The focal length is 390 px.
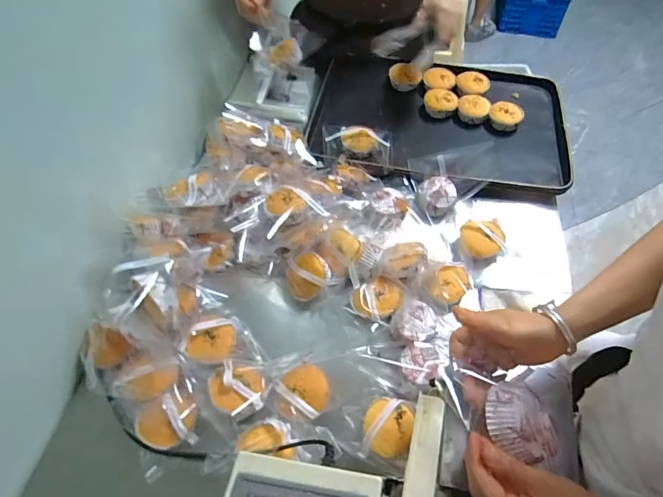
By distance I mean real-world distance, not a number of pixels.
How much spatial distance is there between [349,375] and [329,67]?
766mm

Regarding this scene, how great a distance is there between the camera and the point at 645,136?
182.9cm

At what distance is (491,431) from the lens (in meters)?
0.387

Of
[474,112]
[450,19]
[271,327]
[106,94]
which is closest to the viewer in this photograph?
[271,327]

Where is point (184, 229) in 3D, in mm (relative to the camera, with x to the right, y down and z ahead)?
(-251, -34, 705)

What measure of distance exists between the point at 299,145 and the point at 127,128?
1.955 ft

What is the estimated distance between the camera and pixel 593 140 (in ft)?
6.203

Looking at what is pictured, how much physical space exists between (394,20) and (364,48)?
0.099m

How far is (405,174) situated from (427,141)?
15.2 cm

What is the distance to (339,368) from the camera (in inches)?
25.54

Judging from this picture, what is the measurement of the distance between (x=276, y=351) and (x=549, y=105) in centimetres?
85.2

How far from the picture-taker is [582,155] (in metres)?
1.865

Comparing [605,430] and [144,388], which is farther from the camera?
[144,388]

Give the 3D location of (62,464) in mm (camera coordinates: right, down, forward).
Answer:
(-392, 317, 618)

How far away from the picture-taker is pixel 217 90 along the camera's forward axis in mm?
1085

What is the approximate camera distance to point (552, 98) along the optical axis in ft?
3.024

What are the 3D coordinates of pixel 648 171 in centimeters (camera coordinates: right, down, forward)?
(154.2, -37.7, 175.6)

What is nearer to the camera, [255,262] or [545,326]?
[545,326]

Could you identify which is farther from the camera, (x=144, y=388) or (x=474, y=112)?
(x=474, y=112)

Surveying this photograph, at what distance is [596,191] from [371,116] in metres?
1.402

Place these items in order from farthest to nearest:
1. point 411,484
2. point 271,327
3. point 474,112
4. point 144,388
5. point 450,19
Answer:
point 474,112
point 450,19
point 271,327
point 144,388
point 411,484

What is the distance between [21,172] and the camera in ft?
3.485

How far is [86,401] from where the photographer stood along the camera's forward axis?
0.653 m
